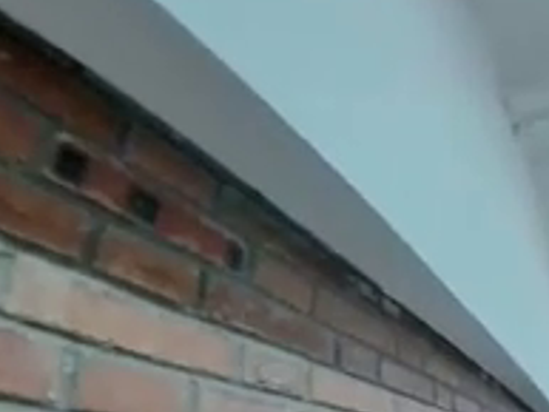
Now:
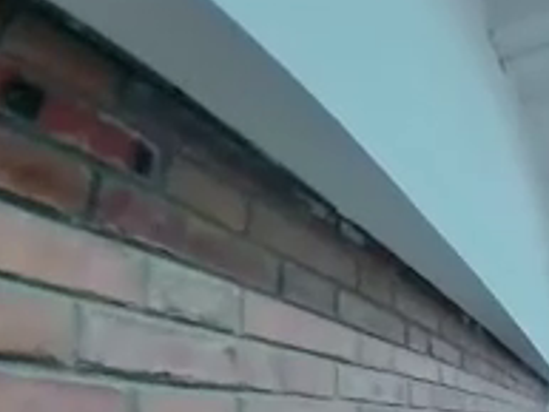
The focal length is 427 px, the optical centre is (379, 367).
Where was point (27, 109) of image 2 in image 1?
[147, 215]
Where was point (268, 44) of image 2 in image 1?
[348, 174]
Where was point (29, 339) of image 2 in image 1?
[159, 409]
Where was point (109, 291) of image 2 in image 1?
[215, 368]
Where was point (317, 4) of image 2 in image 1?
[377, 126]
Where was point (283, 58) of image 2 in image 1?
[357, 184]
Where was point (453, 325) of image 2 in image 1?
[474, 383]
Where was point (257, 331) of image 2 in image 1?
[321, 397]
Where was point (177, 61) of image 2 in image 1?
[272, 181]
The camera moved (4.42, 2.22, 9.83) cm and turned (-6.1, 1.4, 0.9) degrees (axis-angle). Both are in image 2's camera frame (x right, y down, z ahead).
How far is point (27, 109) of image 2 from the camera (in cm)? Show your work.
Match in image 1: (147, 215)
Lens distortion: too large to triangulate
Depth ≈ 24.6 cm
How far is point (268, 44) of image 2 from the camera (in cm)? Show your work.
Match in image 1: (348, 174)
Lens distortion: too large to triangulate
Depth ≈ 29.5 cm
